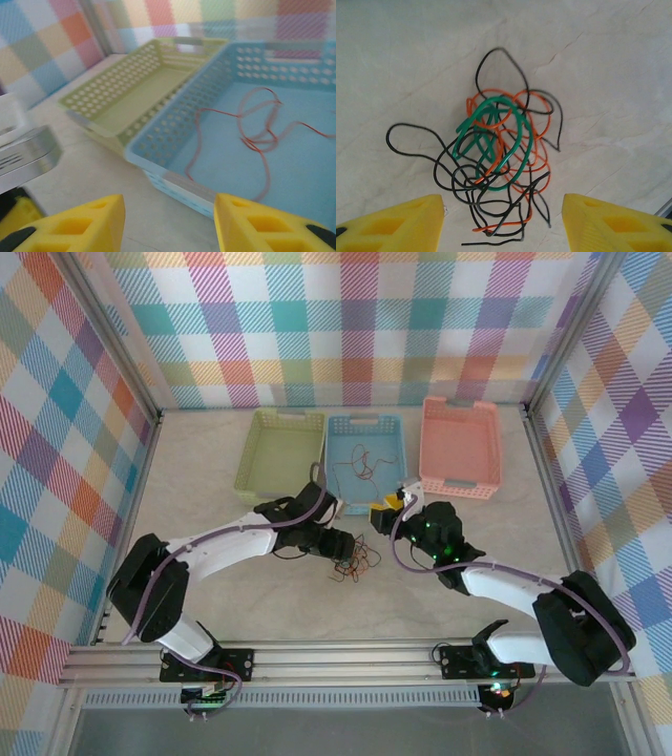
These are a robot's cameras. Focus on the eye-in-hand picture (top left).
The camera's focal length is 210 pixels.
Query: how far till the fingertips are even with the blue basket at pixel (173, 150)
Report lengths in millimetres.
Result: 188 millimetres.
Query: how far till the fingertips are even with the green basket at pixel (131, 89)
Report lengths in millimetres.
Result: 417 millimetres.
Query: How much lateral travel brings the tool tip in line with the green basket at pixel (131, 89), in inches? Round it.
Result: Left: 3 inches.
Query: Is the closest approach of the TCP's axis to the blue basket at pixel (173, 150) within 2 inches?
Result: No.
